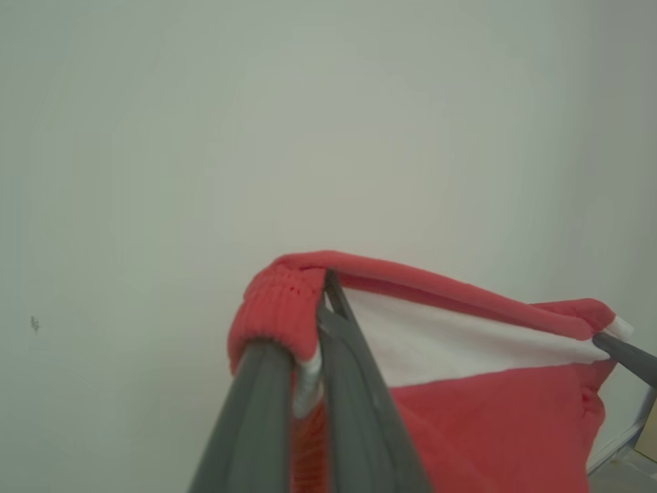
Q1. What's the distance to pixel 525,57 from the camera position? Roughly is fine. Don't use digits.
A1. thirty-six centimetres

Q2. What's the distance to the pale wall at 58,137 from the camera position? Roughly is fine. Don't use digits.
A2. fifteen centimetres

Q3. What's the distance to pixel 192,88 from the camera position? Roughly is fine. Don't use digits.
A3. eighteen centimetres

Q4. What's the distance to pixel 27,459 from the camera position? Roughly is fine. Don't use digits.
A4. seventeen centimetres

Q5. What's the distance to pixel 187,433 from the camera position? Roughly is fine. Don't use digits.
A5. twenty-two centimetres

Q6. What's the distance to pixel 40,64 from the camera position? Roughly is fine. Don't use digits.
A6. fourteen centimetres

